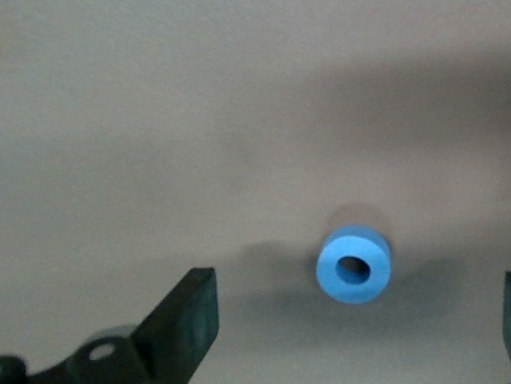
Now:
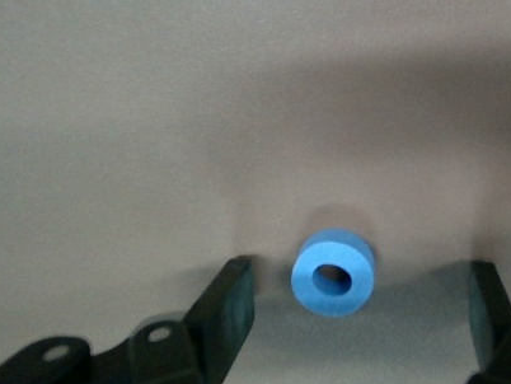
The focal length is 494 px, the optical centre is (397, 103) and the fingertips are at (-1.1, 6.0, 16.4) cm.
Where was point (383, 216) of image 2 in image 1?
[397, 212]
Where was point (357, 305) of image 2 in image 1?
[376, 293]
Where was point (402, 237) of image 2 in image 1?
[415, 230]
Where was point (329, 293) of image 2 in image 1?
[351, 282]
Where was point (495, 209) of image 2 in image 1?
[499, 204]
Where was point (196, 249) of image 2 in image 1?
[230, 243]
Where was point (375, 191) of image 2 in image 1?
[390, 190]
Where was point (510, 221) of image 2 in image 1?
out of view
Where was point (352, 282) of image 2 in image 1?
[371, 272]
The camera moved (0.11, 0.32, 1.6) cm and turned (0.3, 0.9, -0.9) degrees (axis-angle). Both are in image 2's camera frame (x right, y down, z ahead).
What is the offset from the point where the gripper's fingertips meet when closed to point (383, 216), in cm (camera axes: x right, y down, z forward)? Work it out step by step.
In image 1: (397, 212)
Lens distortion: small
With the camera's turn undone = (397, 212) rotated by (-0.3, -0.9, 0.9) degrees = (388, 215)
Disparity in x = 388 - 383 = 5 px, too small to triangulate
Estimated depth ≈ 14.8 cm
Right of the camera = (x - centre x) · depth / focal length = (383 - 397) · 14.8 / 494 = -0.4 cm
Down from the camera = (y - centre y) · depth / focal length = (216 - 103) · 14.8 / 494 = 3.4 cm
From the fingertips = (right, down, depth) - fingertips = (-0.4, 3.4, 14.8) - (-1.1, 6.0, 16.4) = (0.7, -2.6, -1.6) cm
Between the fingers? no
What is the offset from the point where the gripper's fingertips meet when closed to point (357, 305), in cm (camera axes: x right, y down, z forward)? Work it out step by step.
In image 1: (376, 293)
Lens distortion: small
With the camera's turn undone = (376, 293) rotated by (-0.3, -0.9, 0.9) degrees = (365, 296)
Disparity in y = 296 - 305 = -9 px, too small to triangulate
Estimated depth ≈ 14.4 cm
Right of the camera = (x - centre x) · depth / focal length = (357 - 397) · 14.4 / 494 = -1.2 cm
Down from the camera = (y - centre y) · depth / focal length = (305 - 103) · 14.4 / 494 = 5.9 cm
From the fingertips = (right, down, depth) - fingertips = (-1.2, 5.9, 14.4) - (-1.1, 6.0, 16.4) = (-0.1, -0.1, -2.0) cm
Between the fingers? yes
